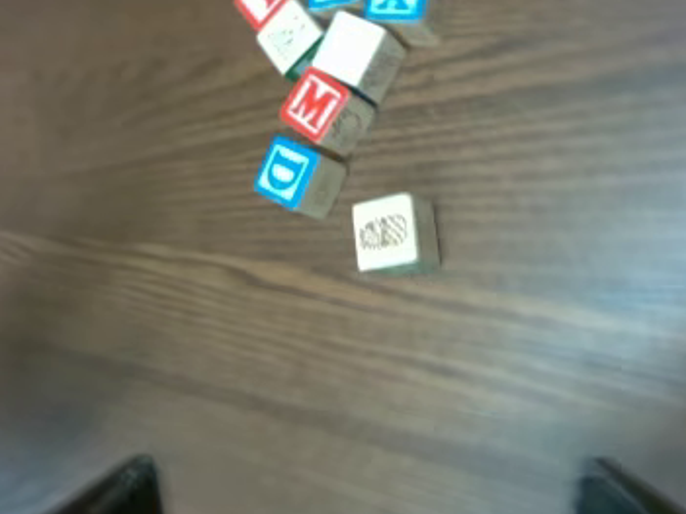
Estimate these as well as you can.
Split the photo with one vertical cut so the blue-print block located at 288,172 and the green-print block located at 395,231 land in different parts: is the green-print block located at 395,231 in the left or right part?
right

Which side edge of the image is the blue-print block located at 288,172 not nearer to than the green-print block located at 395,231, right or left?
right

